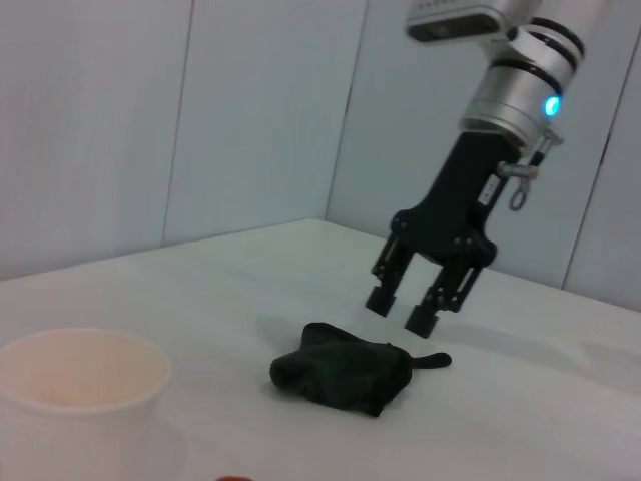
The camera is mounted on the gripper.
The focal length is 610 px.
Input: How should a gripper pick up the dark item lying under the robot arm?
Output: Pinch a raised fold and lift it gently.
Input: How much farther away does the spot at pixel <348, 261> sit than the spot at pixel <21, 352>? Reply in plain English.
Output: 0.537 meters.
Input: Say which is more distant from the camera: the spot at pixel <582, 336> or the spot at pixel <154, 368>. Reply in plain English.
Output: I think the spot at pixel <582, 336>.
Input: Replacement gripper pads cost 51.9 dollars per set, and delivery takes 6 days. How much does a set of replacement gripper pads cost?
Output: A set costs 51.9 dollars.
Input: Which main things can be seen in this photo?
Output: Robot arm with gripper, dark cloth, white cup, white table
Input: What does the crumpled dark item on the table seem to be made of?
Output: It seems to be made of soft fabric.
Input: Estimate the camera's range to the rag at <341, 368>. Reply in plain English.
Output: It's roughly 0.440 meters from the lens.
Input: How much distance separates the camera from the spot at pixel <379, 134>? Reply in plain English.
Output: 0.985 meters, roughly.
